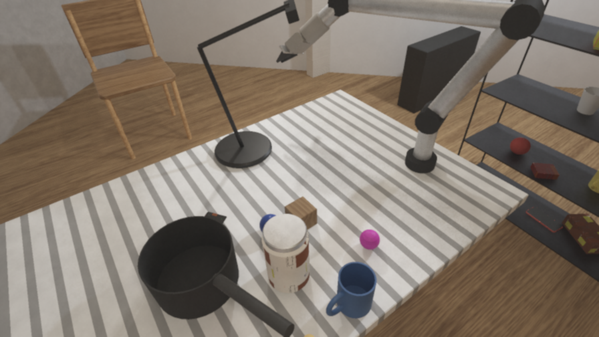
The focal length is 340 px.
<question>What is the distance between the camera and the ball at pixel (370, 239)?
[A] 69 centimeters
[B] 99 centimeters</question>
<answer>A</answer>
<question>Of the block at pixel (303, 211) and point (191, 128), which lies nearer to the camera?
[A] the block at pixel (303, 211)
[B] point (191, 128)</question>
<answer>A</answer>
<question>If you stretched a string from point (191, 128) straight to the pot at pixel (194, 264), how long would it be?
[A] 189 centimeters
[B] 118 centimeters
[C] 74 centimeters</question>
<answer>A</answer>
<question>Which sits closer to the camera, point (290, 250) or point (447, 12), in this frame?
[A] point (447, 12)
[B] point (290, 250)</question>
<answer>B</answer>
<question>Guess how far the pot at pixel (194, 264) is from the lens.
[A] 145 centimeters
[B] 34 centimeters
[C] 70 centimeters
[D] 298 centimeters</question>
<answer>C</answer>
